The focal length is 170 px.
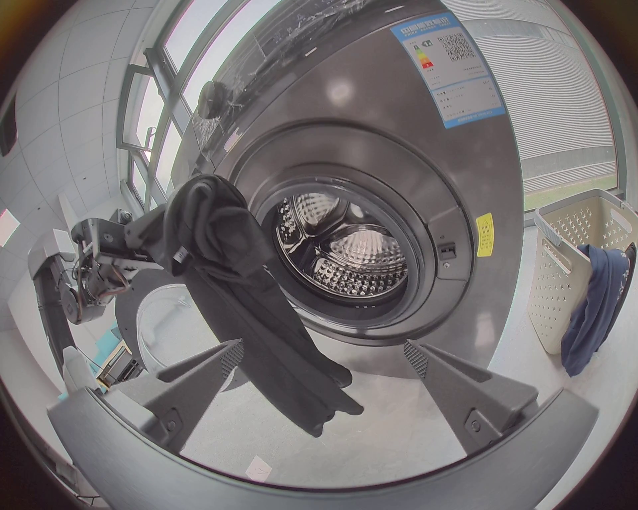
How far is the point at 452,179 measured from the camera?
0.447ft

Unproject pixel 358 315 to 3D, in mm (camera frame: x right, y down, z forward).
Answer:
(86, 137, 366)

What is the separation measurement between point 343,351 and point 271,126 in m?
0.553

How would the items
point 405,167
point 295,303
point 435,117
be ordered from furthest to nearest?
point 295,303 > point 405,167 > point 435,117

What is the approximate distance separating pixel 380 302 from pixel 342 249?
30.3 centimetres

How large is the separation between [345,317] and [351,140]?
0.345m

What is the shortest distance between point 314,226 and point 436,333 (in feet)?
1.658

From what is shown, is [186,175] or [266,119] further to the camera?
[186,175]

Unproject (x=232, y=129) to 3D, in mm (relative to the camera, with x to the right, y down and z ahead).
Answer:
(-123, -177, 195)

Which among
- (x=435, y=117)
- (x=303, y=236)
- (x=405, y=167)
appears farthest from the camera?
(x=303, y=236)

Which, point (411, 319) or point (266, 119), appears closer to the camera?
point (266, 119)

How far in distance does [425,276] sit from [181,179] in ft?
1.695

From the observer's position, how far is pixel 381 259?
1.858 feet

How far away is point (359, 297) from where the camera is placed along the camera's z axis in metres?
0.420

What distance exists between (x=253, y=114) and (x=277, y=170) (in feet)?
0.274

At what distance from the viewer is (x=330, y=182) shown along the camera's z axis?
0.201 meters

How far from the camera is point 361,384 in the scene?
0.497m

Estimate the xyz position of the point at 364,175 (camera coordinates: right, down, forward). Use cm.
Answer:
(5.1, -9.1, 18.3)

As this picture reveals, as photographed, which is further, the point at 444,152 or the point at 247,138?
the point at 247,138

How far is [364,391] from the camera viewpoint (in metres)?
0.471

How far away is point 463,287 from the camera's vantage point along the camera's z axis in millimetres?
196

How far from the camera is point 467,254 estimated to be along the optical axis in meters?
0.171

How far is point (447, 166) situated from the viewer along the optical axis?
5.20 inches
